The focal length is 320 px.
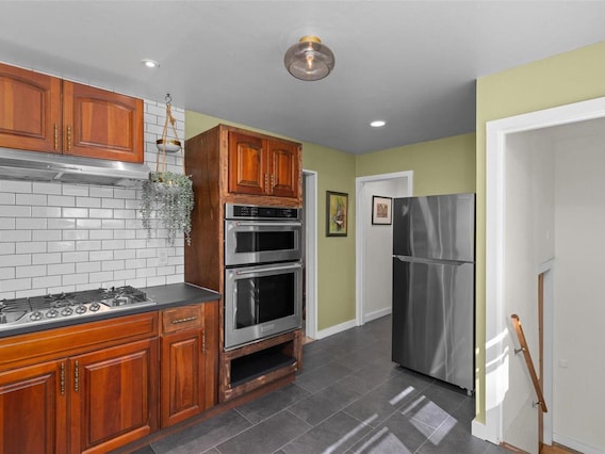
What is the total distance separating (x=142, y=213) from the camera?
8.68 ft

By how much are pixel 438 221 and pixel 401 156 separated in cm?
149

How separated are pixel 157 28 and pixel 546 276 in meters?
4.22

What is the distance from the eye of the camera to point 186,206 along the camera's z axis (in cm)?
265

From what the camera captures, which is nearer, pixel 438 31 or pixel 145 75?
pixel 438 31

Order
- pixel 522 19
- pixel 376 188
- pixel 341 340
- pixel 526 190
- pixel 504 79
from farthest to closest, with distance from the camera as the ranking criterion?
pixel 376 188 → pixel 341 340 → pixel 526 190 → pixel 504 79 → pixel 522 19

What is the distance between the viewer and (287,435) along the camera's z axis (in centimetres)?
225

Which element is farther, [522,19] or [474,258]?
[474,258]

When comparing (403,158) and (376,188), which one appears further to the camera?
(376,188)

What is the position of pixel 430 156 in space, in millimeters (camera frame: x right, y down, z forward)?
(1571, -865, 3885)

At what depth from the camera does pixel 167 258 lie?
2825 millimetres

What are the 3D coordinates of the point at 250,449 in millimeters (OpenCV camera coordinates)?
(-340, 1464, 2099)

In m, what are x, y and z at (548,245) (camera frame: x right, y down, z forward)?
(2.58, 0.20, 3.33)

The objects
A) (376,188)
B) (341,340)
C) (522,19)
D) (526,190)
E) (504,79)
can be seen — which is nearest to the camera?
(522,19)

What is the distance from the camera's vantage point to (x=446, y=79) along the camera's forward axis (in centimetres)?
225

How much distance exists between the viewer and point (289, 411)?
2.53 metres

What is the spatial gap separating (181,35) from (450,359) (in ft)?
10.7

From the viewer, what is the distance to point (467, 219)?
280 cm

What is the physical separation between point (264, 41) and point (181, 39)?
468 millimetres

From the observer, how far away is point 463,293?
9.32 feet

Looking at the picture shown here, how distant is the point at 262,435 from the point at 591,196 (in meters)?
3.91

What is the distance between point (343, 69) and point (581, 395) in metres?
4.19

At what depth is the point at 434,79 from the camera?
7.36 ft
